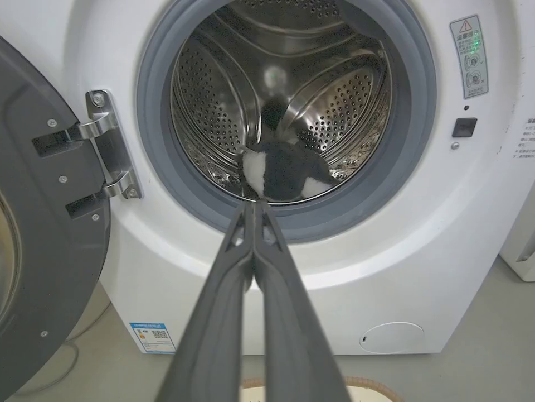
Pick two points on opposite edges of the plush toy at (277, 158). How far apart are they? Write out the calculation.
Actual size: about 11.2 cm
Opposite edges: (246, 181), (302, 142)
Size in pixels = sqrt((302 - 246)^2 + (181 - 142)^2) = 68 px
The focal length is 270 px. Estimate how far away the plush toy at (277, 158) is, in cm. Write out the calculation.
Depth = focal length * actual size / size in pixels = 270 * 11.2 / 68 = 44.5 cm
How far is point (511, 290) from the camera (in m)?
0.657
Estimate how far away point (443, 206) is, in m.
0.356
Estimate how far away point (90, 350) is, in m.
0.613
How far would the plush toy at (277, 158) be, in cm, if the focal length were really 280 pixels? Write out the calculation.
Depth = focal length * actual size / size in pixels = 280 * 11.2 / 68 = 46.1 cm
